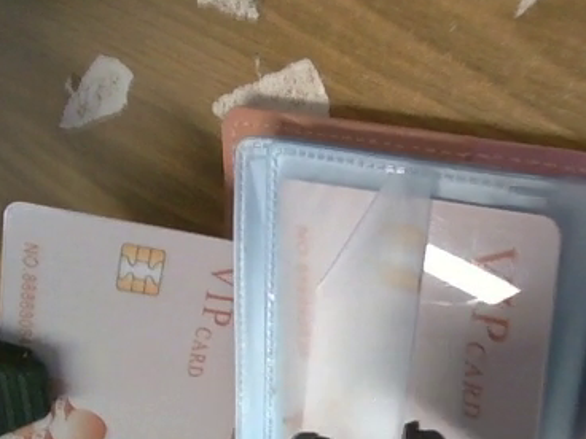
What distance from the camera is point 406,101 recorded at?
0.380ft

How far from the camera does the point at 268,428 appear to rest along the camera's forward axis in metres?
0.134

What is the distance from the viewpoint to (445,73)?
0.110 metres

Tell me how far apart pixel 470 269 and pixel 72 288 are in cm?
8.4

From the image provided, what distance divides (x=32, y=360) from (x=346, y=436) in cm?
7.0

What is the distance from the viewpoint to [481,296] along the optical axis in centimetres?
9.7

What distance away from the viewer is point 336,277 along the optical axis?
4.50 inches

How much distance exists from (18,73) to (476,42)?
5.94 inches

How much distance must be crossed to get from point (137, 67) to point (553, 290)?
0.118 metres

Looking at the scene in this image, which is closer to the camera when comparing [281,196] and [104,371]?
[281,196]

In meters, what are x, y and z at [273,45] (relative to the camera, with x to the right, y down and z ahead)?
(-0.004, -0.037, 0.135)

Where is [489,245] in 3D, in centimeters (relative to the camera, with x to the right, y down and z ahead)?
(3.1, 0.4, 9.5)

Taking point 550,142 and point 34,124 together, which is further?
point 34,124

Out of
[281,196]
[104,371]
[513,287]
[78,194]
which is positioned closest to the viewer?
[513,287]

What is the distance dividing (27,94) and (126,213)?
0.055 meters

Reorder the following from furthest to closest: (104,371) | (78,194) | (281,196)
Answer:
1. (78,194)
2. (104,371)
3. (281,196)

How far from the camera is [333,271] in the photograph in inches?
4.51

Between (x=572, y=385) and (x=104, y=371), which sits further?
(x=104, y=371)

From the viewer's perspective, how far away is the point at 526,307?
93mm

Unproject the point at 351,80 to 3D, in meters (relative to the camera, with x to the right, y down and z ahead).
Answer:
(0.012, -0.027, 0.123)

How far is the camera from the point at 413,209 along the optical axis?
103 millimetres

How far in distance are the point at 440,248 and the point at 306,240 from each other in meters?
0.027

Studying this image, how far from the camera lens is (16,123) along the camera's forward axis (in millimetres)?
208
